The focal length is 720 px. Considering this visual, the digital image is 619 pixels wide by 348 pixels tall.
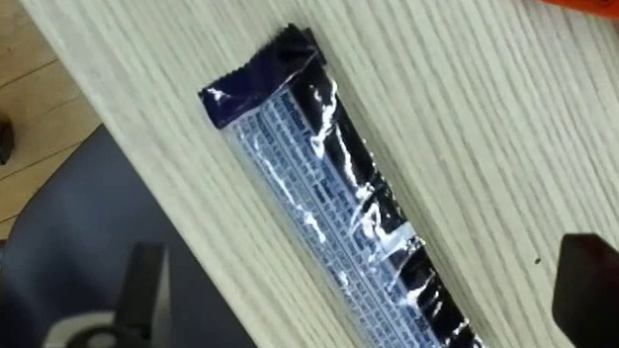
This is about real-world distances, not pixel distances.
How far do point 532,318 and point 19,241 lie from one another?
1.376ft

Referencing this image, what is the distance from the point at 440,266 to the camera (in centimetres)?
29.4

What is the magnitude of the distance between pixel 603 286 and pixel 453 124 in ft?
0.435

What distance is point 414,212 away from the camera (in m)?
0.284

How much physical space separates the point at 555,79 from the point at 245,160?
11.5 centimetres

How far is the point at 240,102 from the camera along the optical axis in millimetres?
250

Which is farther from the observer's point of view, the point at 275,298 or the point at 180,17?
the point at 275,298

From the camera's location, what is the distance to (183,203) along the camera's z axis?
0.271 meters

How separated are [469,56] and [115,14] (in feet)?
0.410

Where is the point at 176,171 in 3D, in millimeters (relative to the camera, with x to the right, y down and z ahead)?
(-50, -1, 266)

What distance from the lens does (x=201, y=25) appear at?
0.249 metres

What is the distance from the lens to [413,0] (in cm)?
25.5

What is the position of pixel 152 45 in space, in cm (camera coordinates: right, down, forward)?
(-5.5, -4.5, 24.9)

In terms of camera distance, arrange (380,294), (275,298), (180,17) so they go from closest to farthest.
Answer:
(180,17) < (380,294) < (275,298)

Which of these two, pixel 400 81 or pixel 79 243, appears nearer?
pixel 400 81

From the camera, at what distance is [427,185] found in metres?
0.280

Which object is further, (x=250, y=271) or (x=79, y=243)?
(x=79, y=243)

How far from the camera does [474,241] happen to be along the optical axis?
11.44 inches

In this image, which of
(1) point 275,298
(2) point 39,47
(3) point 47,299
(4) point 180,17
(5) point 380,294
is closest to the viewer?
(4) point 180,17

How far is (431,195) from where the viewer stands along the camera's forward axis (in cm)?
28.2

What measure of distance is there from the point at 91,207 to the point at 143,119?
0.338 m

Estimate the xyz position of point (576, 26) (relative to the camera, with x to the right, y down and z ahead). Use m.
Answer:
(0.092, -0.051, 0.265)

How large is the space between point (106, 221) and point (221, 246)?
32.5 centimetres
